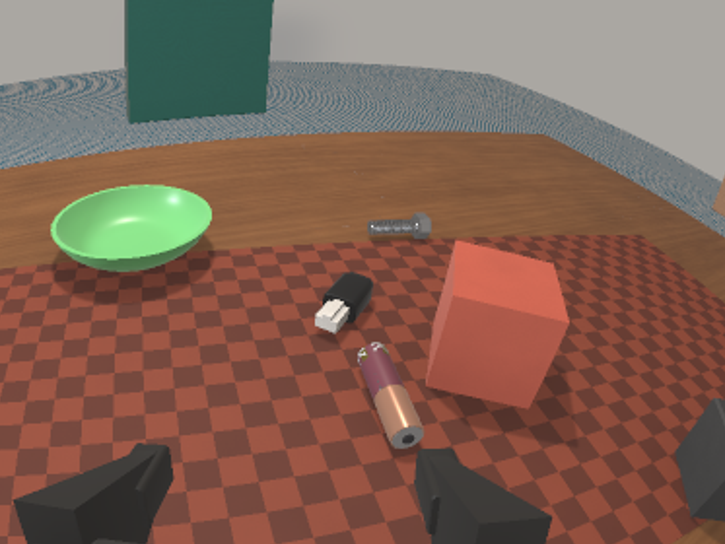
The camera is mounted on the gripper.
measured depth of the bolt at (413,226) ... 348 mm
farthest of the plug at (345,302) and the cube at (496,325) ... The plug
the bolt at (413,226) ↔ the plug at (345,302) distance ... 111 mm
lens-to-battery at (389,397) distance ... 202 mm
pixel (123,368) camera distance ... 209 mm
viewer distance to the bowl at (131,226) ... 309 mm
